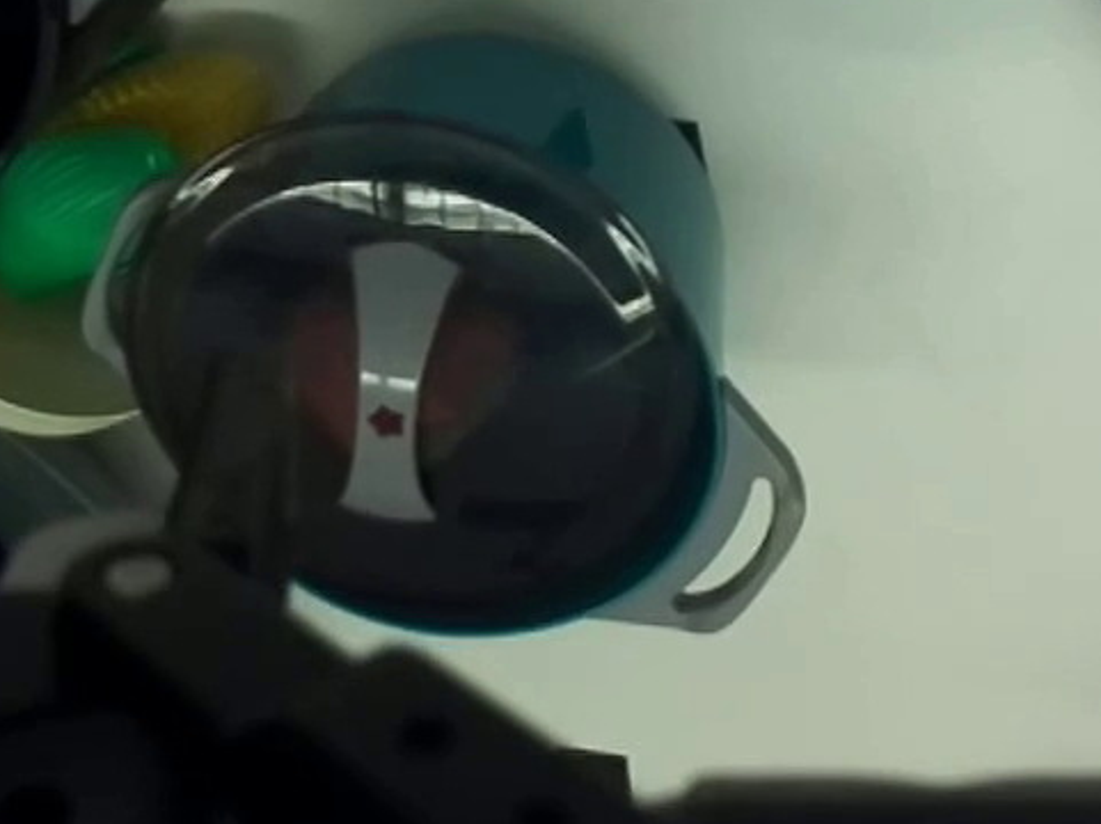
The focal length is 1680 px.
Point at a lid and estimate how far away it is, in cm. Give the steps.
Position in the image: (397, 317)
Edges: (209, 163), (647, 569)
Size in the image = sqrt((647 - 209)^2 + (569 - 163)^2) = 597 px
Actual size ≈ 12.0 cm
Depth = focal length * actual size / size in the image = 1680 * 12.0 / 597 = 33.8 cm
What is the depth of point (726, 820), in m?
0.09
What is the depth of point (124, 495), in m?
0.44
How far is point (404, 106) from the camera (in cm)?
33.0
